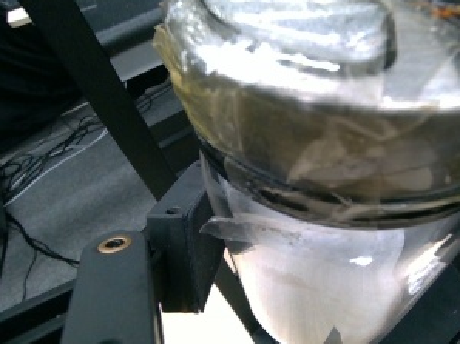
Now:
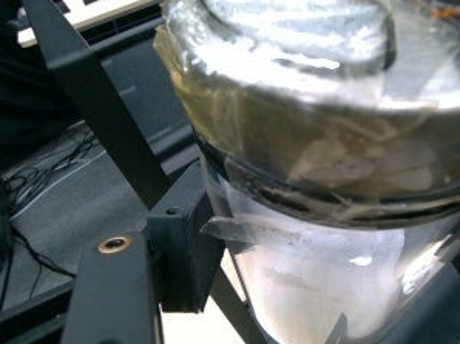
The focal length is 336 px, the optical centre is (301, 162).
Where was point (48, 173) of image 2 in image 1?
[43, 159]
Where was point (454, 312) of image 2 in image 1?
[449, 282]
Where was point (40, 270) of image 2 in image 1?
[35, 255]
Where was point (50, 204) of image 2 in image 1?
[45, 190]
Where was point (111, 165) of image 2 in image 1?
[108, 151]
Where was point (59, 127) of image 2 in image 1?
[53, 113]
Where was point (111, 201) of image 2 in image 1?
[107, 187]
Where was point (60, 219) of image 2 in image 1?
[55, 205]
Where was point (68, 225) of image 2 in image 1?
[63, 211]
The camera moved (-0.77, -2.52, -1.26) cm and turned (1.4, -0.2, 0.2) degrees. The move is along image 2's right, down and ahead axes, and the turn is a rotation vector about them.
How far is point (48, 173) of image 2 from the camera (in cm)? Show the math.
Same point in image 1: (43, 159)
Lens distortion: small
Corrected for the turn = (43, 159) rotated by (-1.4, 0.2, -0.2) degrees = (45, 168)
Shift in y = 168 - 173 = -5 px, too small to triangulate
Depth: about 170.0 cm
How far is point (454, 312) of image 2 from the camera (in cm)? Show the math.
Same point in image 1: (449, 282)
Lens distortion: small
Corrected for the turn = (449, 282) rotated by (-1.4, 0.2, -0.2) degrees = (452, 291)
Shift in y = 291 - 312 = -21 px
Pixels from centre = 291 - 162 = 129 px
Depth = (focal length * move down - pixels from centre * move ahead) / shift = (336 * (-2.52) - 129 * (-1.26)) / (-21) = (-846.72 - (-162.54)) / (-21) = -684.18 / (-21) = 32.6 cm
